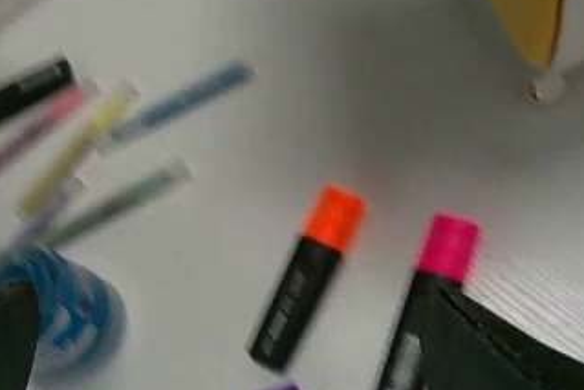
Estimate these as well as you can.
Input: Imagine arms parked at each side of the frame. Which arm, right or left, would need to stretch less to reach the blue jar?
Output: left
Input: Would the horizontal pixel coordinate of the centre be smaller than that of the blue jar?
Output: no
